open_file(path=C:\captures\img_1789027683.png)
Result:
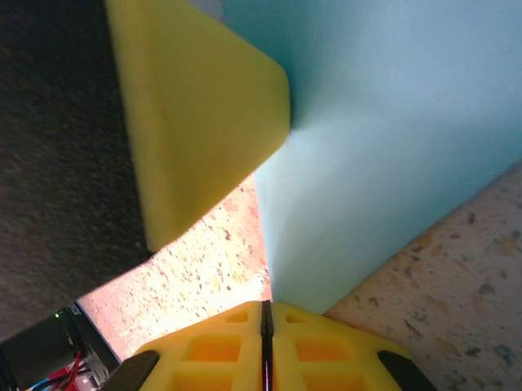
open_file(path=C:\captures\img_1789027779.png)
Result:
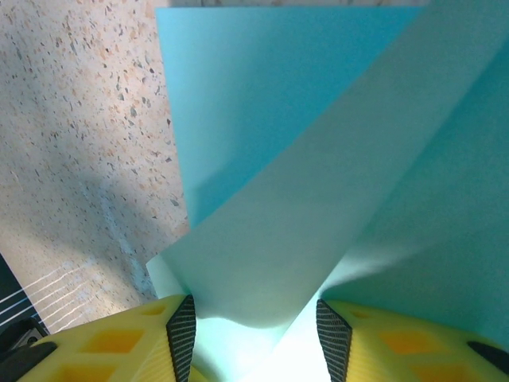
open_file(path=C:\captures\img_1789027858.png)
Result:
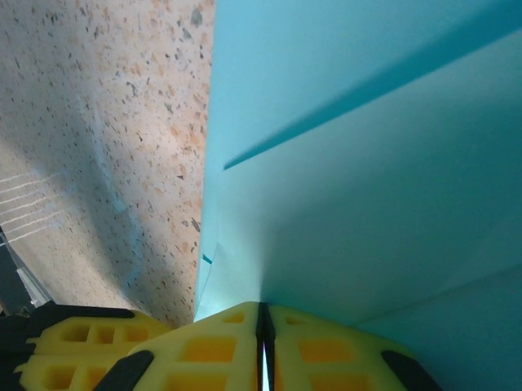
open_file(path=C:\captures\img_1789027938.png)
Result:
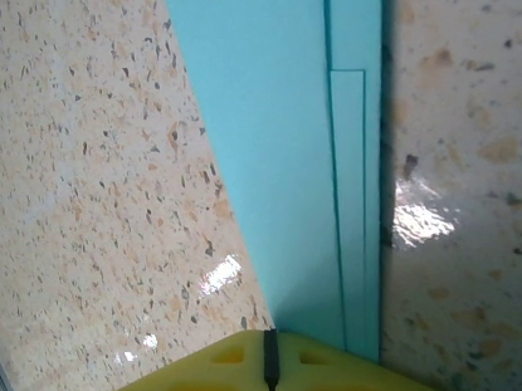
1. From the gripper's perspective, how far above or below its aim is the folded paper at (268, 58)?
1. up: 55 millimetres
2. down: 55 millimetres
1.
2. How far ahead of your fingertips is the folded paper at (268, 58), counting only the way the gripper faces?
8 millimetres.
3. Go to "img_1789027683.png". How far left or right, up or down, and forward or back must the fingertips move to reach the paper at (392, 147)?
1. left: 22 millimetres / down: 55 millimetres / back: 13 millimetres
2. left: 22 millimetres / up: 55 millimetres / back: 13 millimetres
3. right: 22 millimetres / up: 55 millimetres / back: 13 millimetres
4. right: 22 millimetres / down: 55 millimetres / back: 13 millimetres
3.
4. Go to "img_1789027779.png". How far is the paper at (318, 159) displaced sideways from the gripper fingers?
Right: 13 millimetres.
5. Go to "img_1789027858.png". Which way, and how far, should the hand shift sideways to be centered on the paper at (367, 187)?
Right: 17 millimetres.
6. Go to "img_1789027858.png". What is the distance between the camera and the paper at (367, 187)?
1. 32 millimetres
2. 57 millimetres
2.
